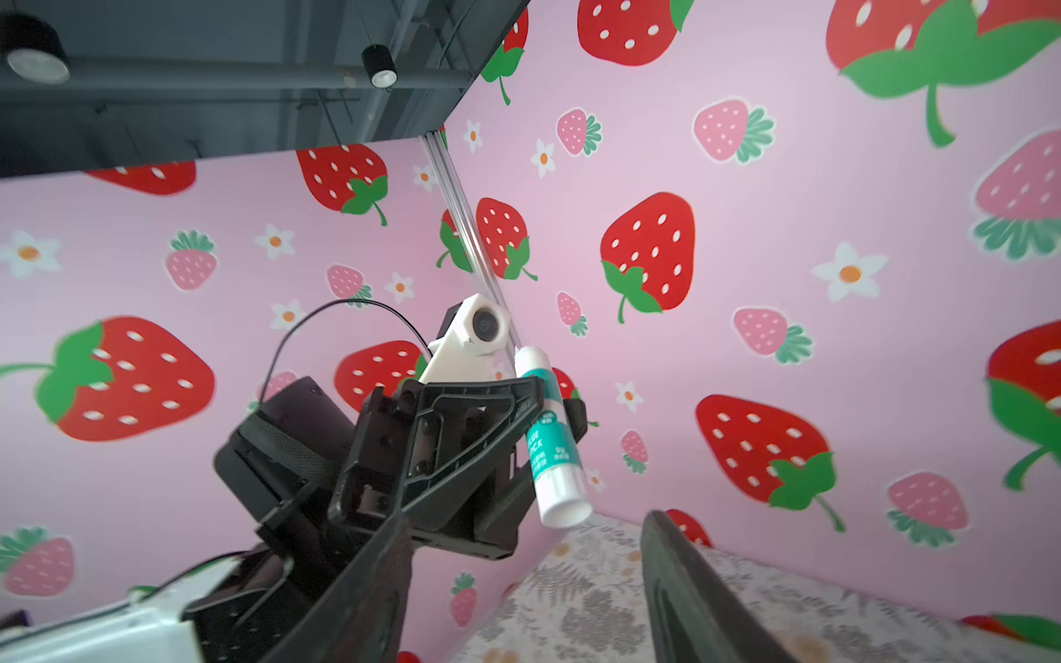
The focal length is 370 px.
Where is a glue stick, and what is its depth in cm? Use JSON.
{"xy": [565, 507], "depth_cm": 12.8}
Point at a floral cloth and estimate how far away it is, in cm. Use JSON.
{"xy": [572, 615], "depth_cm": 66.9}
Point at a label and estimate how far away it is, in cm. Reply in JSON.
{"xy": [550, 440], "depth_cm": 14.7}
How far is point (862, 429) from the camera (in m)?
0.457
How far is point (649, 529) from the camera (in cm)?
9.1
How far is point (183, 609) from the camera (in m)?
0.214
